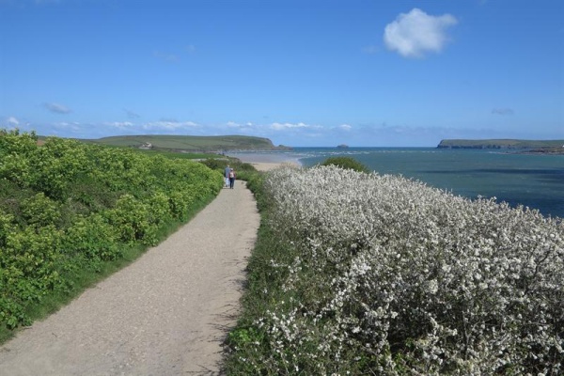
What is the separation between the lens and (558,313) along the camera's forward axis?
5578 millimetres

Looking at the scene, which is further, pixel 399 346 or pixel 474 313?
pixel 399 346

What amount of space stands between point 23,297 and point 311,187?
12.1 meters

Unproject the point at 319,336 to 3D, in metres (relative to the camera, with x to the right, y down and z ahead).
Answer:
(0.47, 1.88, 5.77)

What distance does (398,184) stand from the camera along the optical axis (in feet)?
53.4

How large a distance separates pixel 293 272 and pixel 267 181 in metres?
19.3

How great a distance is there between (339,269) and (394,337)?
2.53 meters

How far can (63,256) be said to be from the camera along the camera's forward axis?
9273mm

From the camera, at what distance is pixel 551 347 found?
5.56 metres

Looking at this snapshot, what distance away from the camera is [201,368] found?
6.25 meters

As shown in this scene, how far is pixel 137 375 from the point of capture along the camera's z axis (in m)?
6.08

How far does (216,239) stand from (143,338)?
7409 millimetres

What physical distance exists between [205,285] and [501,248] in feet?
19.5

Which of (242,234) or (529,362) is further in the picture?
(242,234)

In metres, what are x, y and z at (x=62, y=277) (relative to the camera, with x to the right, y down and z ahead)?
(-4.22, 1.73, 8.73)

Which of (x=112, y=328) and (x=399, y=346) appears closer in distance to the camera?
(x=399, y=346)

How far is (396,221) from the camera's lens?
947 cm

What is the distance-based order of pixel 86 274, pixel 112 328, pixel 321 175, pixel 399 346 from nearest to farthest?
pixel 399 346 < pixel 112 328 < pixel 86 274 < pixel 321 175

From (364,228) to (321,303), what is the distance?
2633 mm

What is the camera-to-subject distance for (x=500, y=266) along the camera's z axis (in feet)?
18.6

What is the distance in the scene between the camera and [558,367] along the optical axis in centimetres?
521

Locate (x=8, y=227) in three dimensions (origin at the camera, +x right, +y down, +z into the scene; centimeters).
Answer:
(-555, 81, 923)

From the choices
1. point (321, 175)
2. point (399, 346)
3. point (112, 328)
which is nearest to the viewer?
point (399, 346)
